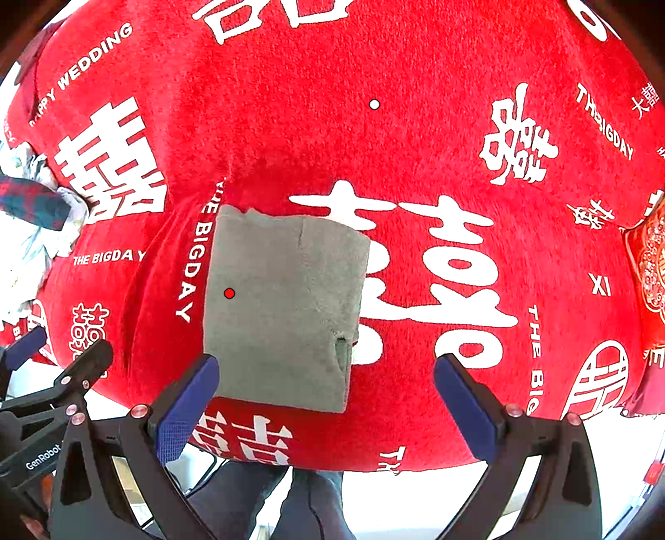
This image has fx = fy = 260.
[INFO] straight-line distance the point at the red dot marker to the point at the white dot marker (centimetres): 34.1
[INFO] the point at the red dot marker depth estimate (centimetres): 33.7
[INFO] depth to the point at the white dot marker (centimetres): 29.9
